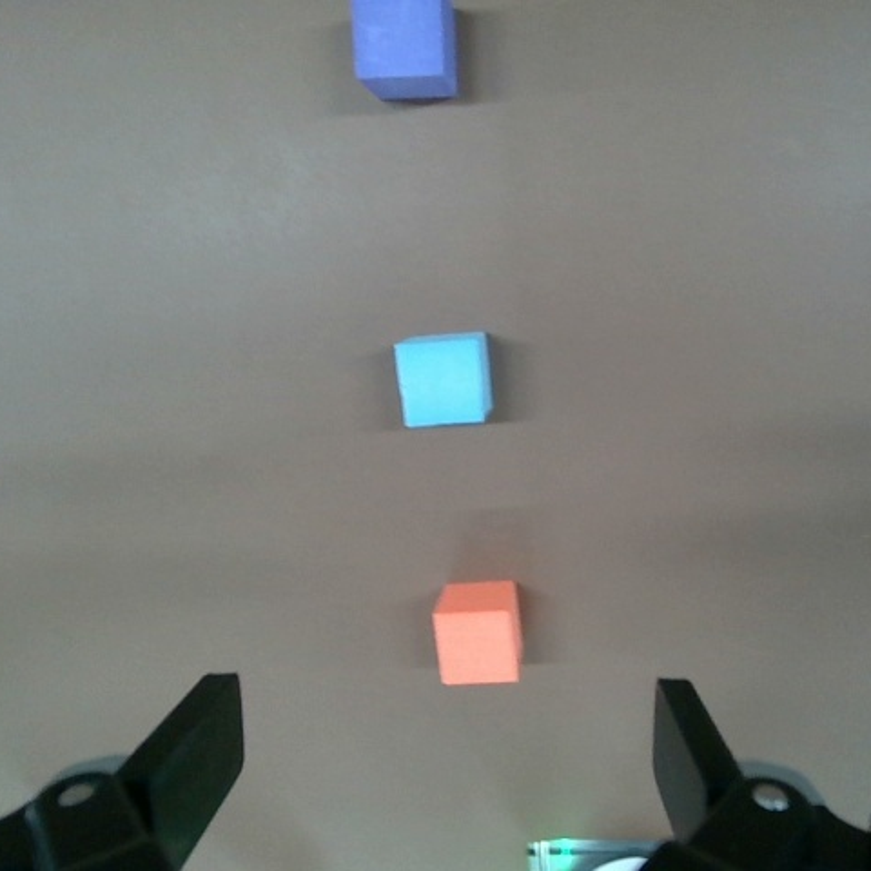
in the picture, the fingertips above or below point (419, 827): above
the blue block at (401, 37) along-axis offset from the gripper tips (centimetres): 32.5
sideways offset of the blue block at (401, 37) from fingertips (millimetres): left: 51
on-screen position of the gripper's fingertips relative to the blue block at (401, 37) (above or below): below
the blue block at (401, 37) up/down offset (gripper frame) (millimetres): up: 285
